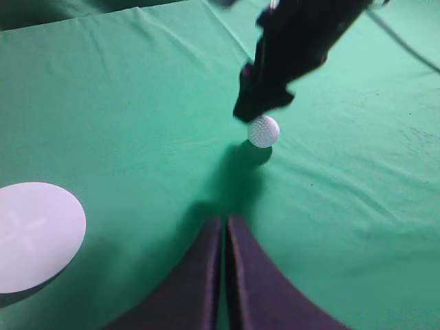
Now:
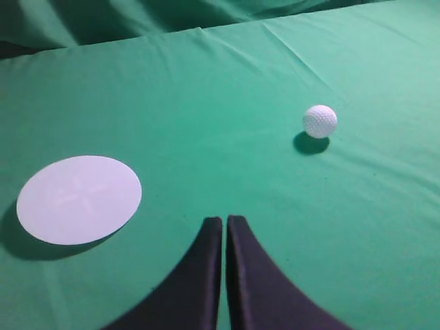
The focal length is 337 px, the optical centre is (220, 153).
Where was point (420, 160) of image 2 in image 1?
[353, 167]
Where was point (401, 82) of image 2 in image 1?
[339, 77]
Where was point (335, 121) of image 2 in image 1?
[277, 132]
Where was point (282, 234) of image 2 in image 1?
hidden
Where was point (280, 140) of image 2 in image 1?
[225, 150]
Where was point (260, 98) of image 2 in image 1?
[205, 100]
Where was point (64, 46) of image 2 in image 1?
out of view
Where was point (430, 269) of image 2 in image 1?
[357, 281]
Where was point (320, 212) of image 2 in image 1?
[264, 230]
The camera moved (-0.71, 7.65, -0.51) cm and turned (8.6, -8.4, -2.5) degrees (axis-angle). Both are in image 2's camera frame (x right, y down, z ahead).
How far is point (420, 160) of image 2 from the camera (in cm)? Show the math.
Same point in image 1: (353, 167)
Lens distortion: small
Corrected for the turn = (353, 167) rotated by (-8.6, 8.4, 2.5) degrees = (416, 229)
Disparity in y = 229 - 160 = 69 px
Pixels from centre = 229 - 153 = 76 px
Depth = (focal length · move down - pixels from centre · move ahead) / disparity = (337 · 7.65 - 76 · (-0.51)) / 69 = (2578.05 - (-38.76)) / 69 = 2616.81 / 69 = 37.9 cm
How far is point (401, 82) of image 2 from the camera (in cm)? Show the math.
Same point in image 1: (339, 77)
Lens distortion: small
Corrected for the turn = (339, 77) rotated by (-8.6, 8.4, 2.5) degrees = (397, 132)
Disparity in y = 132 - 82 = 50 px
Pixels from centre = 132 - 153 = -21 px
Depth = (focal length · move down - pixels from centre · move ahead) / disparity = (337 · 7.65 - (-21) · (-0.51)) / 50 = (2578.05 - 10.71) / 50 = 2567.34 / 50 = 51.3 cm
